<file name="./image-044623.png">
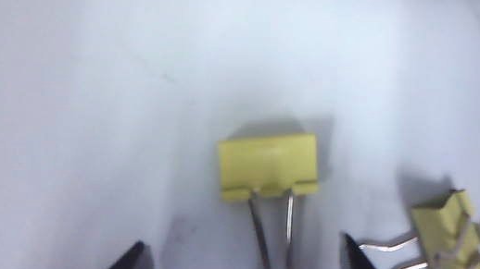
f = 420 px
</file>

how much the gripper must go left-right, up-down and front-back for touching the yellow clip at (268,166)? Right 0.5 cm, up 1.0 cm, forward 1.7 cm.
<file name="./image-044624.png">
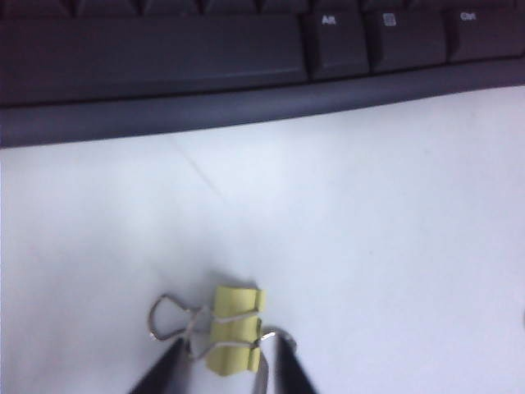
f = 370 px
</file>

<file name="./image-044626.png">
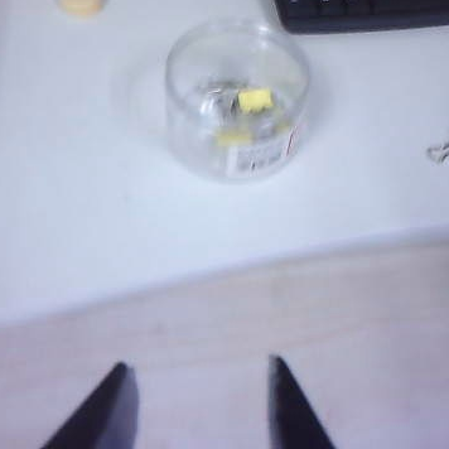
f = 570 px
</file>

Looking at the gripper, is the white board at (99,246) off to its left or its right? Left.
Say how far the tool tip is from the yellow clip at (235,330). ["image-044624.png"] 2.3 cm.
